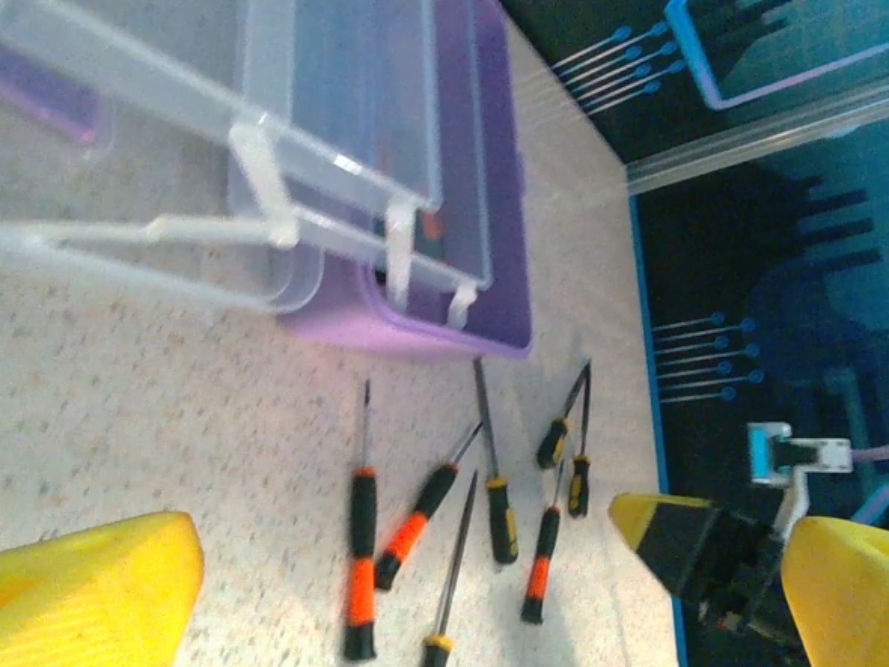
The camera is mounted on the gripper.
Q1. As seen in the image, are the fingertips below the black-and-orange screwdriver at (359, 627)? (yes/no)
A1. No.

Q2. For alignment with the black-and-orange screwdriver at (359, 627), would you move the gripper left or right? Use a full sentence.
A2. Horizontally, the black-and-orange screwdriver at (359, 627) is offset from the gripper to the left.

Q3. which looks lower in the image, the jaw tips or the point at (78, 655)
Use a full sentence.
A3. In the image, the point at (78, 655) appears lower than the jaw tips.

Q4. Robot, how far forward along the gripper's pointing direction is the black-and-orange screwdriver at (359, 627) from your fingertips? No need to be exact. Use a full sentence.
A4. Projected onto the approach axis, the distance from the fingertips to the black-and-orange screwdriver at (359, 627) comes to 12 centimeters.

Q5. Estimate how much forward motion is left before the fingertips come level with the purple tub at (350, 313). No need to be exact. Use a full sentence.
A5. The gripper's remaining advance to be level with the purple tub at (350, 313) is 17 centimeters.

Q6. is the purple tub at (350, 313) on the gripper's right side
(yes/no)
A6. no

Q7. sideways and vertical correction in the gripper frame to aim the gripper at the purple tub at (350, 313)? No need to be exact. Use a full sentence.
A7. Aligning the claw with the purple tub at (350, 313) in the gripper's frame takes 6 centimeters left and 4 centimeters down.

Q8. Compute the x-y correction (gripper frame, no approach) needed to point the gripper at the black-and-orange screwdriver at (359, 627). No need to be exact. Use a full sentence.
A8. The sideways and vertical offset from the gripper's axis to the black-and-orange screwdriver at (359, 627) is 7 centimeters left and 19 centimeters down.

